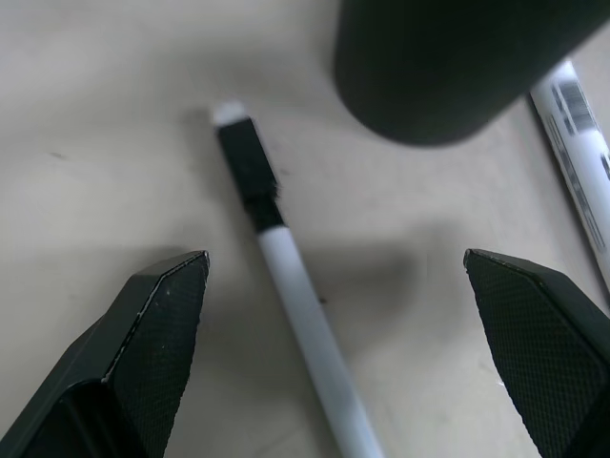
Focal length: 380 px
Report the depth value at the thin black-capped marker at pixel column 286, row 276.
Around 10.4 cm
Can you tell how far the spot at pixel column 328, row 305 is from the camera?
Around 10.6 cm
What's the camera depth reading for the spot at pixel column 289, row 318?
Around 10.5 cm
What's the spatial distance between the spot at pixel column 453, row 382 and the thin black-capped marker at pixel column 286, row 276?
Around 5.5 cm
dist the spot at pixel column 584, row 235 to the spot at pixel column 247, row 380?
Around 11.8 cm
